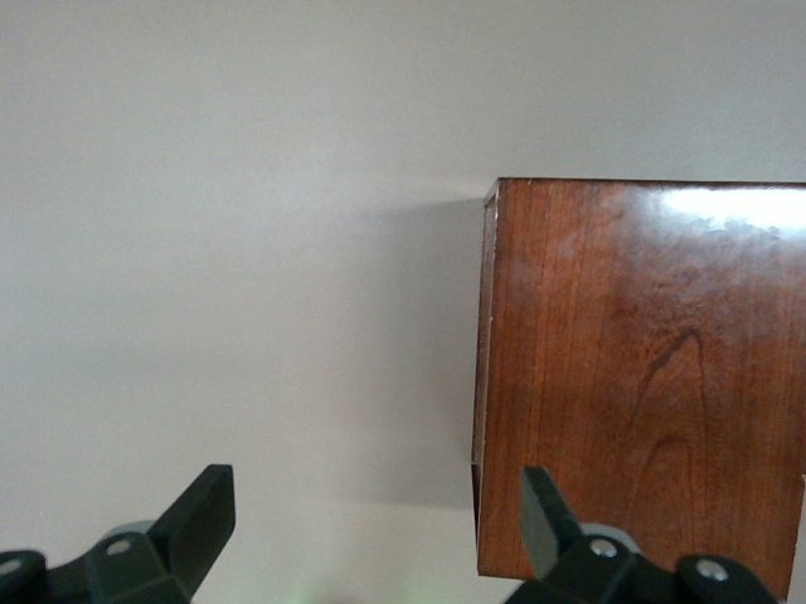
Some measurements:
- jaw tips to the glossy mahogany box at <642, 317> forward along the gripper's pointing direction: 222 millimetres
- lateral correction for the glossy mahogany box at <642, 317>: right
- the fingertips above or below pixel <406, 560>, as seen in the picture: above
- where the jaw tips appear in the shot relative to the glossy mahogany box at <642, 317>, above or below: below
